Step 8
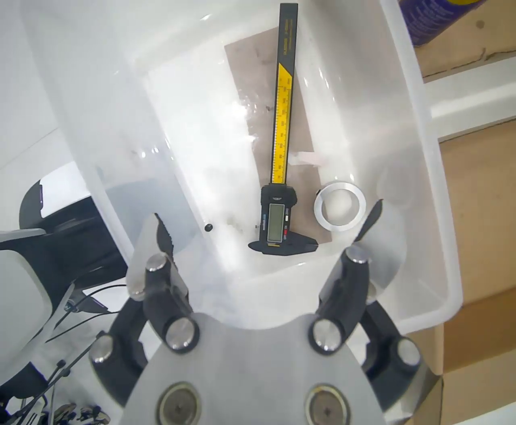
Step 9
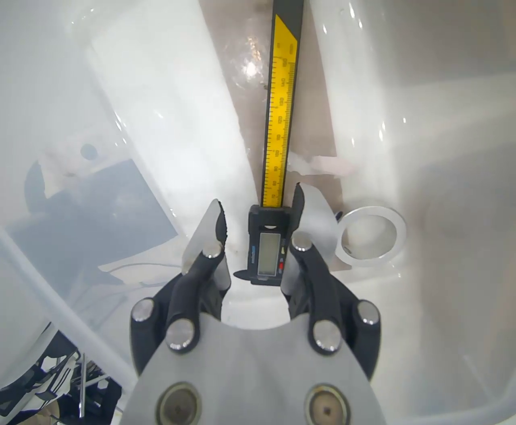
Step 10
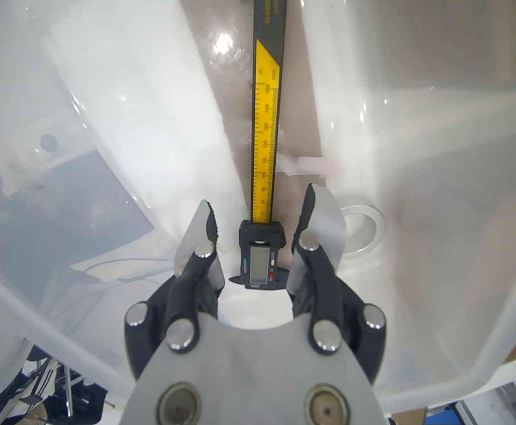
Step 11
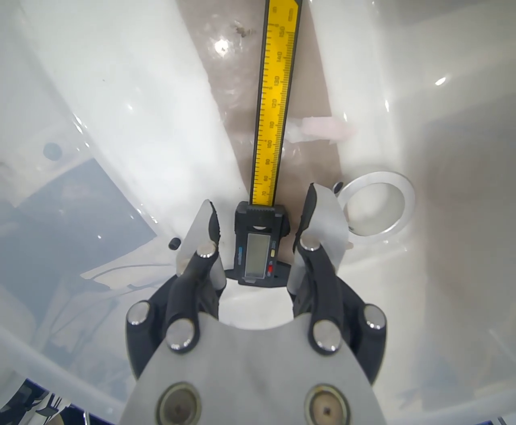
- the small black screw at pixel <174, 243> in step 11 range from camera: 0.15 meters
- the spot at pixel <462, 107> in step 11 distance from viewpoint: 0.10 meters
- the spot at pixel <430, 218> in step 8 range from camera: 0.11 meters
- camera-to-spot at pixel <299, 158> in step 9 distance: 0.13 meters
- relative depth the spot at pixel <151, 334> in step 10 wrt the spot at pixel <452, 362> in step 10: -0.04 meters
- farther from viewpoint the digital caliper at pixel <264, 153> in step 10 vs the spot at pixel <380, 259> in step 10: the spot at pixel <380, 259> in step 10
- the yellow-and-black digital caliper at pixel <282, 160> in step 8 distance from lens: 0.19 meters
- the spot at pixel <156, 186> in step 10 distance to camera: 0.14 meters
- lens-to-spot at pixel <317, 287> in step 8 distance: 0.22 meters
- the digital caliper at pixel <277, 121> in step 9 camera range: 0.11 meters
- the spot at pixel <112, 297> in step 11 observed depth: 0.19 meters
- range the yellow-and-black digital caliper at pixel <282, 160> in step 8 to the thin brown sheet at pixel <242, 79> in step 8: 0.09 meters
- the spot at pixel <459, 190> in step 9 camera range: 0.12 meters
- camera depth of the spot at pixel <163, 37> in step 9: 0.11 meters
